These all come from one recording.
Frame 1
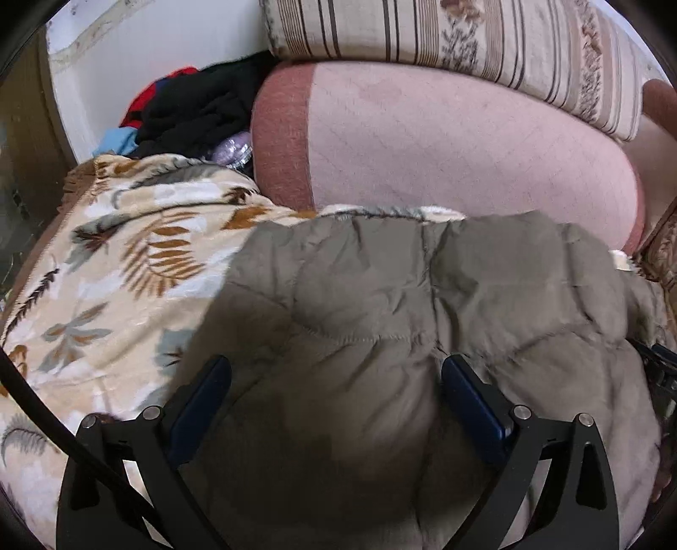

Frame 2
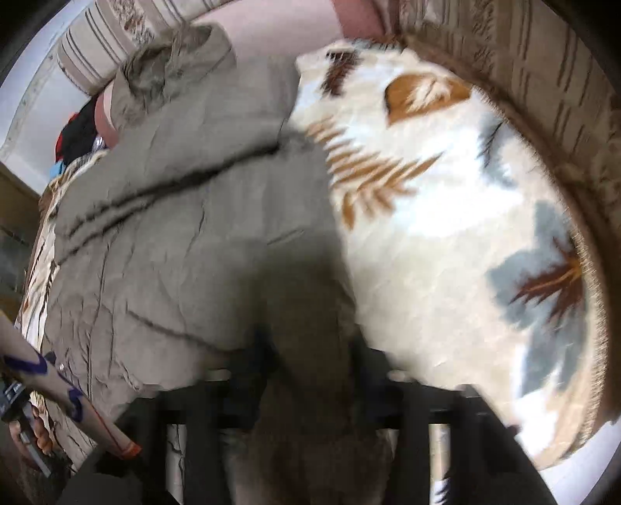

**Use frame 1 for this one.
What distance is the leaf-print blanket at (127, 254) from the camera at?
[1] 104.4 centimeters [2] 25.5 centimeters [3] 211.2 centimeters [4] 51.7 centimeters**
2

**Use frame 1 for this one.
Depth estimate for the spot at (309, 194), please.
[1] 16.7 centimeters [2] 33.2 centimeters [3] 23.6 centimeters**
2

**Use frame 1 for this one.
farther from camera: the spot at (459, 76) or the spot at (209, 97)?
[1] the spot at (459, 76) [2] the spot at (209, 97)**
2

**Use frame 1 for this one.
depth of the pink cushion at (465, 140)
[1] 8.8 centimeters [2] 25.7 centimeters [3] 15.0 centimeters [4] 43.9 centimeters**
2

